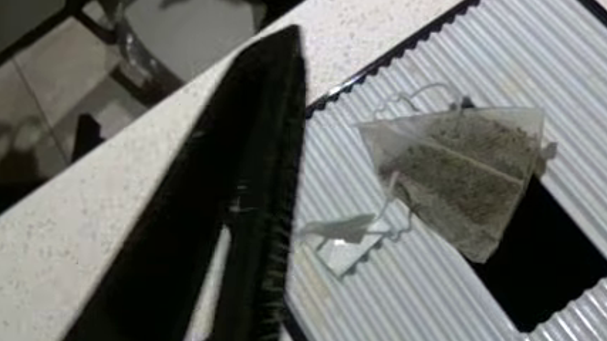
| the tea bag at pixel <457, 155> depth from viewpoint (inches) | 10.2 |
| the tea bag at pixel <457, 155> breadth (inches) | 1.7 |
